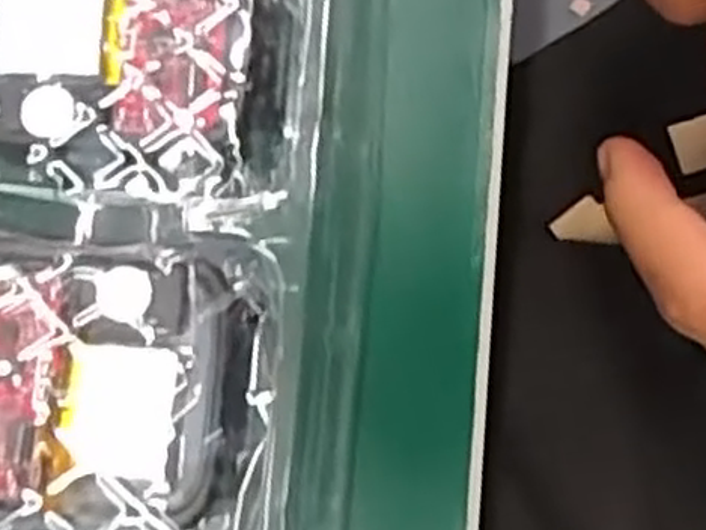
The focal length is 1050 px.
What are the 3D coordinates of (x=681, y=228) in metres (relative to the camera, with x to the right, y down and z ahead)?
(0.063, -0.007, 0.203)

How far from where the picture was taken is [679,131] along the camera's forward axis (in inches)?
12.17

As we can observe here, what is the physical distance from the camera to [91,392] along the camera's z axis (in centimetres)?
13.9

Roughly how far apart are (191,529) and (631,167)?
12.8cm

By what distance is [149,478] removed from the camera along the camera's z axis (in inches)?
5.34

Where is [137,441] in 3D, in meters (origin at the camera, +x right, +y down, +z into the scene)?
(-0.029, 0.023, 0.137)

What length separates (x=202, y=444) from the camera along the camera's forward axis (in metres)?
0.138

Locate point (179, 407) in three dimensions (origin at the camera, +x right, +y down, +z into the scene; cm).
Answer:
(-2.3, 1.9, 13.9)

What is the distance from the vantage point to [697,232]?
0.200m

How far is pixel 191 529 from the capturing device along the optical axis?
13.3cm

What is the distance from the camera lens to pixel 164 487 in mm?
135

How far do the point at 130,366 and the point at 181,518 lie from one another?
0.021m

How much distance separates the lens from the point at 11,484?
0.436 ft

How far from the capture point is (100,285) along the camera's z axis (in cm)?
13.8

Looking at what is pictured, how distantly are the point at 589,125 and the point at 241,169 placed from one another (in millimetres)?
194
